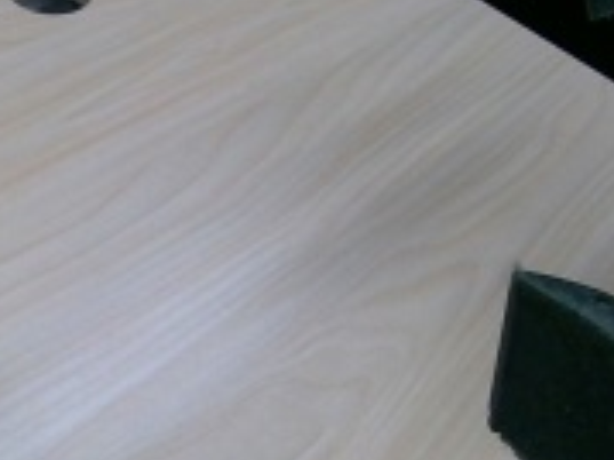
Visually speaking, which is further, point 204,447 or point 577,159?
point 577,159

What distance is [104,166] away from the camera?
1.133 ft

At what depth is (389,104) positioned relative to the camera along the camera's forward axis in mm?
440

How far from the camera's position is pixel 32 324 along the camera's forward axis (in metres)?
0.279

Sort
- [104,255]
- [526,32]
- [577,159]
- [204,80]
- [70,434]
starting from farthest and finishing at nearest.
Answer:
[526,32] → [577,159] → [204,80] → [104,255] → [70,434]

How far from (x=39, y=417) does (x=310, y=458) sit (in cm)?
10.2

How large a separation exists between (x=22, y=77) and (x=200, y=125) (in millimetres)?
96

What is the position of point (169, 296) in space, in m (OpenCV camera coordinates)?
(-0.058, 0.028, 0.309)

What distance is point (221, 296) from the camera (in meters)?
0.317

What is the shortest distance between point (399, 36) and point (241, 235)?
0.695 feet

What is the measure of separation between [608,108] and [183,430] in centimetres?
35.5

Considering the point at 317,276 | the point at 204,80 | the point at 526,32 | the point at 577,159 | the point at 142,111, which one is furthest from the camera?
the point at 526,32

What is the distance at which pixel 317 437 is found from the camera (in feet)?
0.941

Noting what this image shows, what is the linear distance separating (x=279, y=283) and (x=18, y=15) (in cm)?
22.0

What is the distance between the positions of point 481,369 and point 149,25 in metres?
0.260

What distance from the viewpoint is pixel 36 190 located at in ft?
1.062

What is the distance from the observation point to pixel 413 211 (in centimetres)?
38.7

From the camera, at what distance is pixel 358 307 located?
33.6 centimetres

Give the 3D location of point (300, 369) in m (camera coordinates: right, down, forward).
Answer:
(-0.004, 0.056, 0.305)

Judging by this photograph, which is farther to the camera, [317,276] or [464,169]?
[464,169]

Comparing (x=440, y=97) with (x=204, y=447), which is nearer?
(x=204, y=447)

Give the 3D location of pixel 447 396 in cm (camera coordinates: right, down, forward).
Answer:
(5.6, 6.9, 31.8)

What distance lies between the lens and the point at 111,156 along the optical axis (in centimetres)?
35.1
